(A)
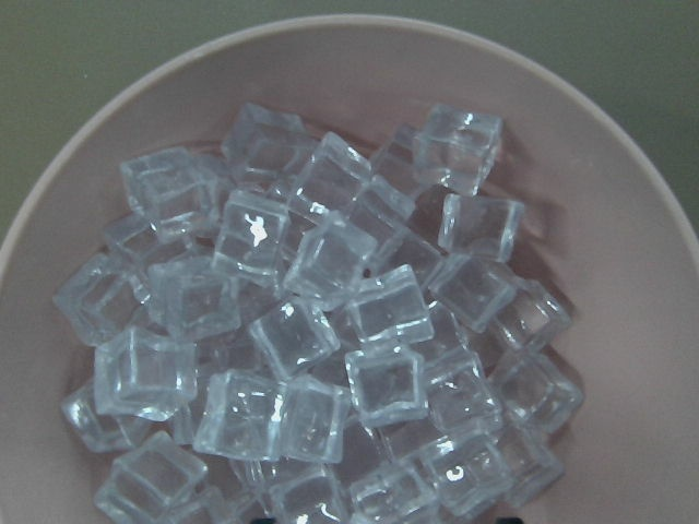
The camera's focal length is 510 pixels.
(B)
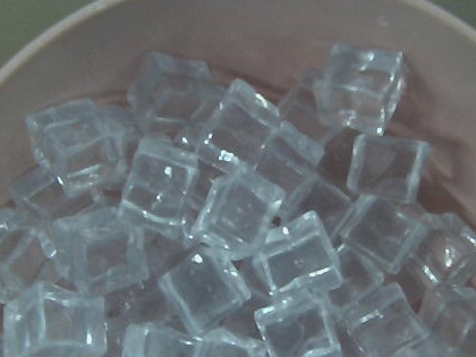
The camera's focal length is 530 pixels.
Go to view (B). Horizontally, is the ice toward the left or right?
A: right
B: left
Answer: B
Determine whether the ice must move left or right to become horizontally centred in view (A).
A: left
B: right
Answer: B
